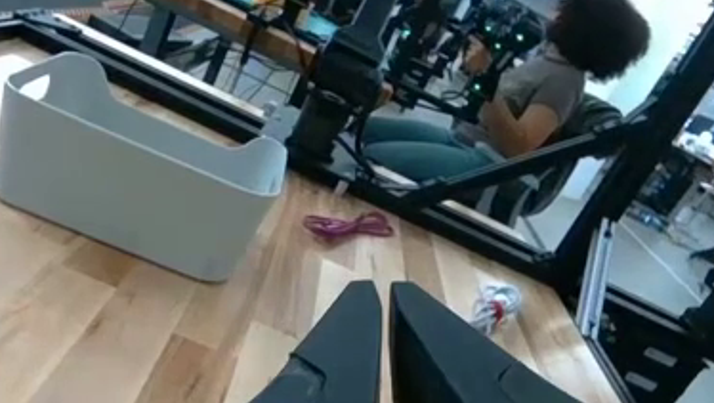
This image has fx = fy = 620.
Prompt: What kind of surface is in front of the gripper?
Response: It is a light brown wooden surface with a plank pattern.

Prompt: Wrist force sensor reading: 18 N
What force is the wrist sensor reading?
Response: 18 N

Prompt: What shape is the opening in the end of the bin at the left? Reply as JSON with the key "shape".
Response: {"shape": "oval"}

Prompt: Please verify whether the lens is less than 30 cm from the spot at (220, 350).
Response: No.

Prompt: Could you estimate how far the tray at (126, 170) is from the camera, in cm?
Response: 41.5

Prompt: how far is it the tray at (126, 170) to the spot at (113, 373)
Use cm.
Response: 14.2

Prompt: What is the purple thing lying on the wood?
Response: It is a bundled-up cable or cord.

